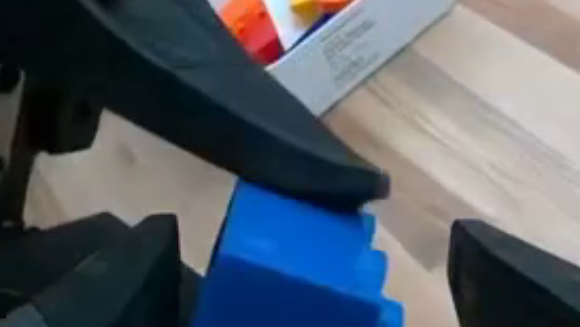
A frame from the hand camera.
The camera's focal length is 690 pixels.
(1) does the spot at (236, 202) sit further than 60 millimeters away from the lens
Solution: Yes
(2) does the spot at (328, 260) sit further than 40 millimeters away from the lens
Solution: Yes
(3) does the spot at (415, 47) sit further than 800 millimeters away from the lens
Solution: No
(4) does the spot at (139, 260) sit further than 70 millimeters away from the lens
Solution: Yes
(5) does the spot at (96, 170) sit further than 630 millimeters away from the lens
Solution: No
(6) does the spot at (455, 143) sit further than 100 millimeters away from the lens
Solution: Yes
